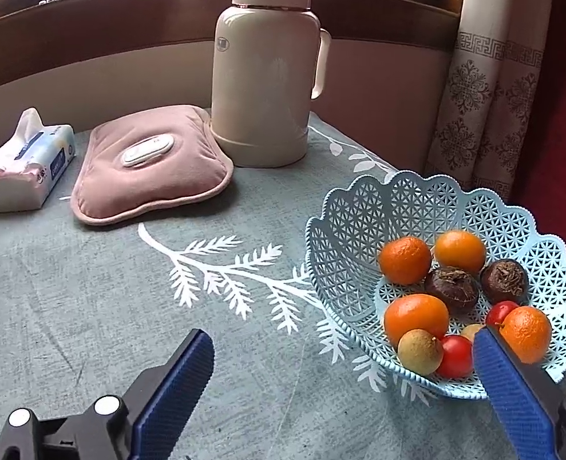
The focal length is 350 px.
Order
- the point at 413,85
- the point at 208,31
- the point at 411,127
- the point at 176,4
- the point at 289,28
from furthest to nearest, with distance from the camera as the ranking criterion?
the point at 411,127, the point at 413,85, the point at 208,31, the point at 176,4, the point at 289,28

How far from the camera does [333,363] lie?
0.210 metres

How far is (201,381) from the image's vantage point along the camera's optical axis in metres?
0.104

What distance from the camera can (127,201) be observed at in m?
0.306

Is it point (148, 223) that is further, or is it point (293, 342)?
point (148, 223)

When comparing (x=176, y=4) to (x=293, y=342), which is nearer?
(x=293, y=342)

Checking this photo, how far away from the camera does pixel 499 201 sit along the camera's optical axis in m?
0.276

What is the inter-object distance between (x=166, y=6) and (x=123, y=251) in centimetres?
44.2

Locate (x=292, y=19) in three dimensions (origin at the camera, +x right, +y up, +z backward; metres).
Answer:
(0.002, 0.222, -0.327)

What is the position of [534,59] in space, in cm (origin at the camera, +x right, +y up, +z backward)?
(63.7, 46.3, -67.0)

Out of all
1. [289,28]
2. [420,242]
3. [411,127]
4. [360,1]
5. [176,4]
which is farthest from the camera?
[411,127]

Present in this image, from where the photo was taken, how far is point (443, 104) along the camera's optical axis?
857mm

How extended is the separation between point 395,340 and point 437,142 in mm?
866

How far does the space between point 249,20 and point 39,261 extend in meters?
0.308

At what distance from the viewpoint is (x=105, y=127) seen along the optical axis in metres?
0.423

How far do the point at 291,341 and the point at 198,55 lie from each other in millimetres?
534

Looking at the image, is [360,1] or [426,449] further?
[360,1]

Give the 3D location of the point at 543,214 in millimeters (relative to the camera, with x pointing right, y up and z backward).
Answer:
(758, 48, -826)

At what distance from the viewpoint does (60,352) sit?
0.655ft

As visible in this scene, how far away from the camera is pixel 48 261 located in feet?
0.858

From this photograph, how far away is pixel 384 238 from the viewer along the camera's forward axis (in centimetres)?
29.0

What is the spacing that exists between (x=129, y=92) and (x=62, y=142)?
0.691ft

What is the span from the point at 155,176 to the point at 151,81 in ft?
1.080
